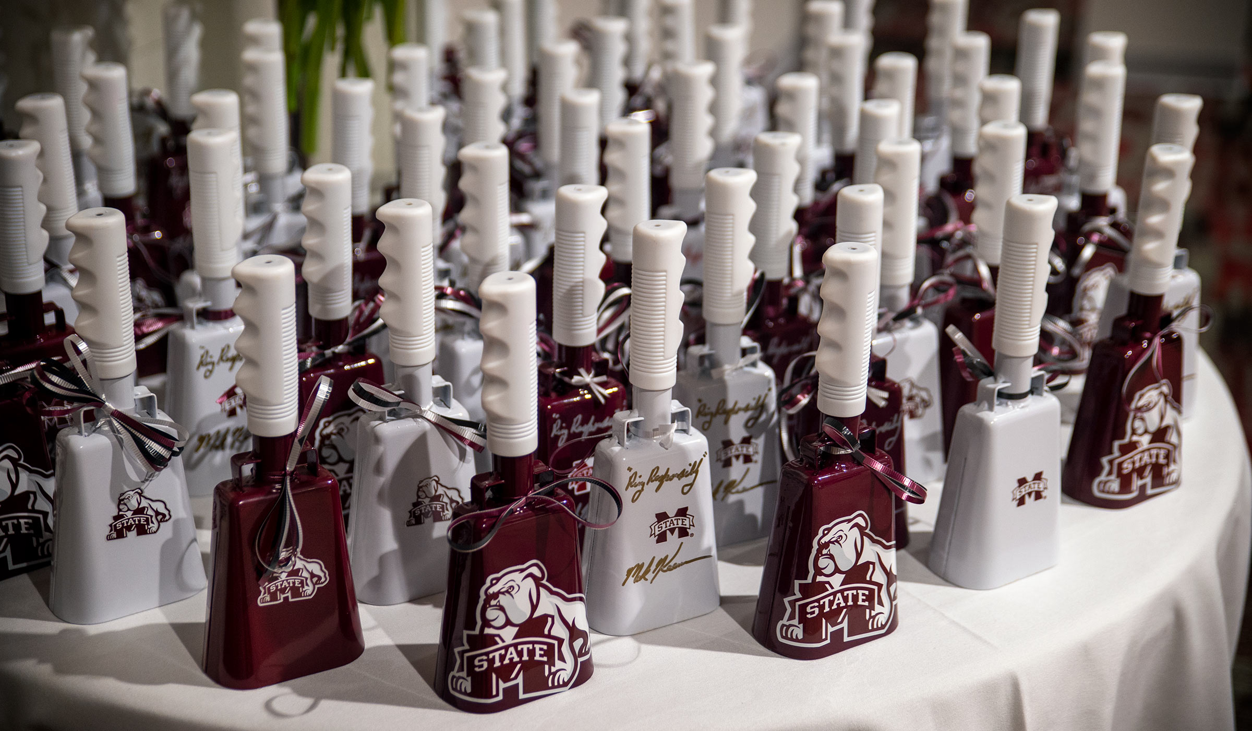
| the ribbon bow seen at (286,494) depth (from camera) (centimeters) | 130 |
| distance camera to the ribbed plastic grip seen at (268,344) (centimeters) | 127 |
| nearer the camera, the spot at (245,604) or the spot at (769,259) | spot at (245,604) |
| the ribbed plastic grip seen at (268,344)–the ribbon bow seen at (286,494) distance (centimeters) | 10 |
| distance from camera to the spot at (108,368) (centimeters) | 134 |
